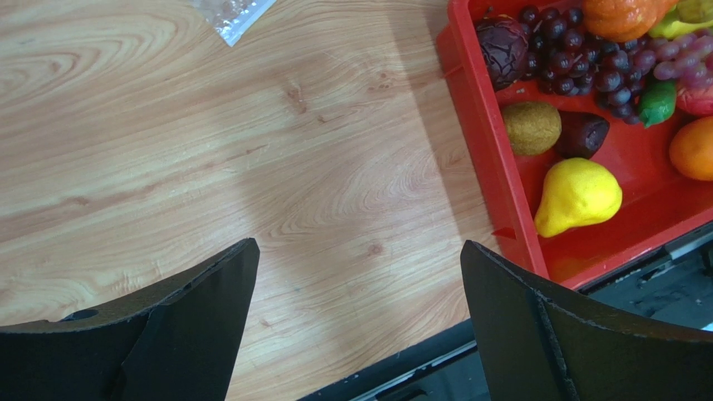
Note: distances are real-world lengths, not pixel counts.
Length of the straight line joining the spot at pixel 242,59 and the spot at pixel 450,68? Round it. Spell it out.
Twenty centimetres.
In this image, which is closer: the spot at pixel 558,382 or the spot at pixel 207,313?
The spot at pixel 558,382.
Which is farther out, the spot at pixel 404,27 or the spot at pixel 103,380?
The spot at pixel 404,27.
Could you estimate how far the spot at pixel 242,59 is from the camera? Round it. Spell it out.
Thirty-four centimetres.
In this photo, does the spot at pixel 450,68 lie less than 51 centimetres from the point the shot was taken from?
Yes.
Tell me how far it is between the spot at pixel 207,313 and the spot at pixel 558,382. Round it. Spell it out.
Nine centimetres.
What's the length of the vector from the spot at pixel 404,27 to the spot at pixel 103,380? Round it. Spell it out.
Thirty-eight centimetres.
Under 73 centimetres from the camera, the spot at pixel 318,88?
Yes.
